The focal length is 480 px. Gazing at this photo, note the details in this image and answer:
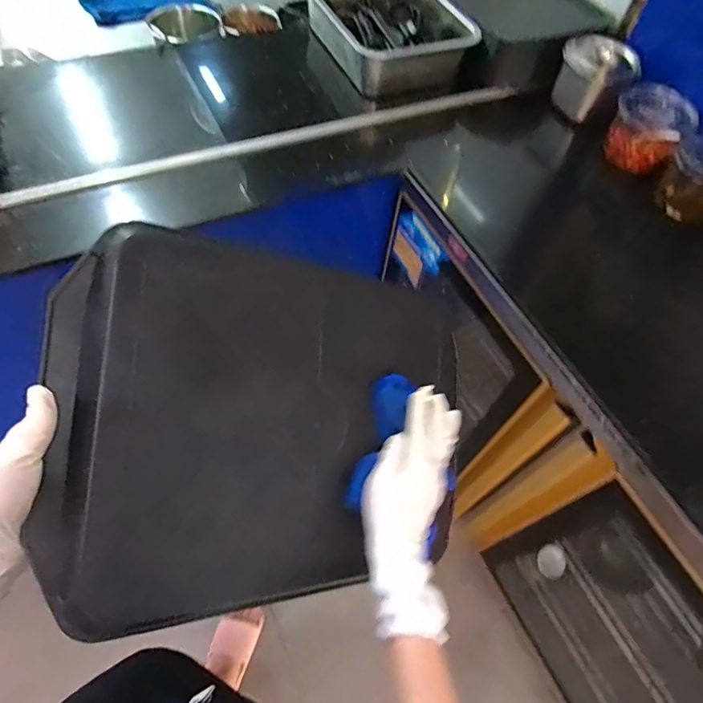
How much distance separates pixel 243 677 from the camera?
114.7 cm

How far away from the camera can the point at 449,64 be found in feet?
2.993

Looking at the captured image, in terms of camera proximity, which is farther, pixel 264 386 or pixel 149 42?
pixel 149 42

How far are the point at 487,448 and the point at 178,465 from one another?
77.2 cm

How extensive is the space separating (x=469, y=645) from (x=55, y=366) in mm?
1303

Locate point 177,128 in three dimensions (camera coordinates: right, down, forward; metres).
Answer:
(-0.402, -0.516, 1.106)

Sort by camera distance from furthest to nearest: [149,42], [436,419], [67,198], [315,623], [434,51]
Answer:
[315,623]
[149,42]
[434,51]
[67,198]
[436,419]

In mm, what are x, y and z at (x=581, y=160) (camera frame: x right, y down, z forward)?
(496, -413, 1031)

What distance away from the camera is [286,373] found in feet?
1.367

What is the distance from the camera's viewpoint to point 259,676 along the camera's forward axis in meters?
1.182

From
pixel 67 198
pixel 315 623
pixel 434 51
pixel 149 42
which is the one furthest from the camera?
pixel 315 623

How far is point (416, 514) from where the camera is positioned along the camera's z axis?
17.13 inches

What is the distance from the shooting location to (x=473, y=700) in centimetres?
122.7

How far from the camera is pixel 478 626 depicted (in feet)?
4.117

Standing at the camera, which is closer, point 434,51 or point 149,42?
point 434,51

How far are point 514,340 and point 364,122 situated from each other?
48.7cm

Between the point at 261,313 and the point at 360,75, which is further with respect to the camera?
the point at 360,75

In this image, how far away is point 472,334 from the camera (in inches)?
39.84

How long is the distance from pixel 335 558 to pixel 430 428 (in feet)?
0.496

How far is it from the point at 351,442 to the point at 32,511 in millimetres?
252

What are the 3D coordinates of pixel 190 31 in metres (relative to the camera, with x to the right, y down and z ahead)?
(-0.342, -0.680, 1.015)

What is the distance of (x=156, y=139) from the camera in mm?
1101

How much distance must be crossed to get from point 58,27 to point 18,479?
51.72 inches
